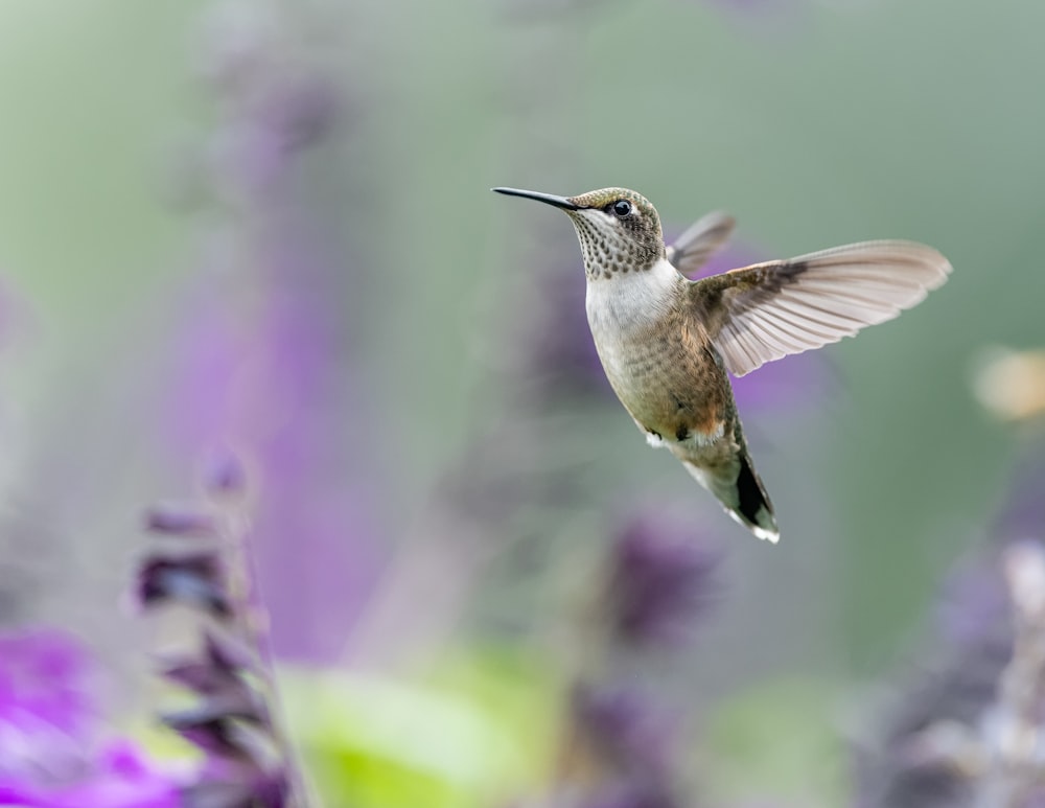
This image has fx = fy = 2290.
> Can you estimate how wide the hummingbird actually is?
I'd estimate 6.5 cm.
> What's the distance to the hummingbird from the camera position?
Close to 44.7 cm.
